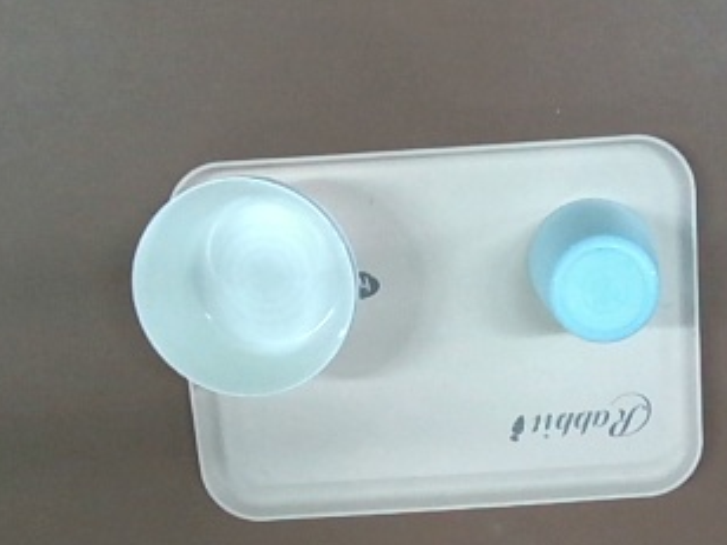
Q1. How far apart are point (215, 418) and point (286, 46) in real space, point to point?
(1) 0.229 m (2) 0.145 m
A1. 1

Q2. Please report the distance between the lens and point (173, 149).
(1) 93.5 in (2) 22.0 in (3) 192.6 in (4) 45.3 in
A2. 2

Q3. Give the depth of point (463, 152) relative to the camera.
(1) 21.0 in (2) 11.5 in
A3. 1

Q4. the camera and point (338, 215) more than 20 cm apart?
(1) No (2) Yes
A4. 2

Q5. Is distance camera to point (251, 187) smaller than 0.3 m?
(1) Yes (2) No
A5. 2

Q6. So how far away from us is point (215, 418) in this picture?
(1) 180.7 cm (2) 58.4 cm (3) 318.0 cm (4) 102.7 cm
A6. 2

